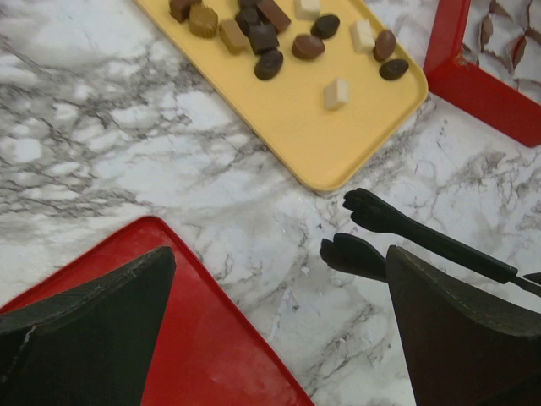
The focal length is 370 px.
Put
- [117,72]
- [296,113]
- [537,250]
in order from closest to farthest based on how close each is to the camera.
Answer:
[117,72], [296,113], [537,250]

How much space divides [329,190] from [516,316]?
29.9cm

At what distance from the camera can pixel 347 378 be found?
0.346 m

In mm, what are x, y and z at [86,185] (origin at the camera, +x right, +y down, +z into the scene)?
(-155, -15, 322)

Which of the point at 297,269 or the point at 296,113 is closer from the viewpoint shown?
the point at 297,269

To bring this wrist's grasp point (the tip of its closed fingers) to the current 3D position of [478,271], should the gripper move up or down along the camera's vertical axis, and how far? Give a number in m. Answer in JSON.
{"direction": "down", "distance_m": 0.024}

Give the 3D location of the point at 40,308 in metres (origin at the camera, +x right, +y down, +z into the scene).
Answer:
(-0.054, 0.025, 0.089)

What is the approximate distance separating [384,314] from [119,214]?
0.272 meters

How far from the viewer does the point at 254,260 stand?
1.135 feet

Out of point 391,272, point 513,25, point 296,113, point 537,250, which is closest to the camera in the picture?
point 391,272

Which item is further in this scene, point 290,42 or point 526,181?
point 526,181

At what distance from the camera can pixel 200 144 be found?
35.6 cm

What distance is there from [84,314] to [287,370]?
272 mm

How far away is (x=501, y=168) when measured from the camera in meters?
0.457

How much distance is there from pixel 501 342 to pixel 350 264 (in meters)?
0.174

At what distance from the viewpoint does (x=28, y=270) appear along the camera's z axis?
29.7cm

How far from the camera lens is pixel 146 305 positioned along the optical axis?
123 millimetres

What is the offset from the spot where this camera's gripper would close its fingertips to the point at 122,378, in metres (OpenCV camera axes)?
(-0.046, 0.030, -0.042)

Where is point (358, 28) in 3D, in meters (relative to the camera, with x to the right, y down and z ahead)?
(0.102, -0.202, 0.418)

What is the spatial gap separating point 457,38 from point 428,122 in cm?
9.8

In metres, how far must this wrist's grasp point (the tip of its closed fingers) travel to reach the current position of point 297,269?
0.212

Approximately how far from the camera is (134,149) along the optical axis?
13.33 inches

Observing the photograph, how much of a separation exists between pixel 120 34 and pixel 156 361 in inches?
11.77

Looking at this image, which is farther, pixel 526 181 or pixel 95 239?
pixel 526 181

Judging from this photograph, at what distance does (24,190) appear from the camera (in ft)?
1.012

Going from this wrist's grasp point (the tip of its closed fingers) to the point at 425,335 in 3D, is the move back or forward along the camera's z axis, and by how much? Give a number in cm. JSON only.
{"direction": "back", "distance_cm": 4.6}

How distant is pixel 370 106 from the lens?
0.417m
